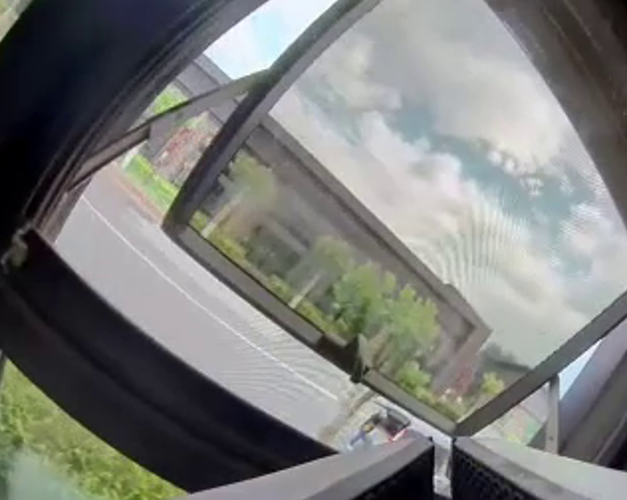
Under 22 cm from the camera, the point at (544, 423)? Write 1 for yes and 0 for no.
0
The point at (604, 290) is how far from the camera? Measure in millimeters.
421 mm
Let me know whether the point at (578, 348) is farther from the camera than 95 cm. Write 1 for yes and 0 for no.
0
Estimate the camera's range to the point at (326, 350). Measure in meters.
0.586 m
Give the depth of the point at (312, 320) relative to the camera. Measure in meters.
0.603 m
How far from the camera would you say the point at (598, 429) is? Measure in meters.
0.295 m
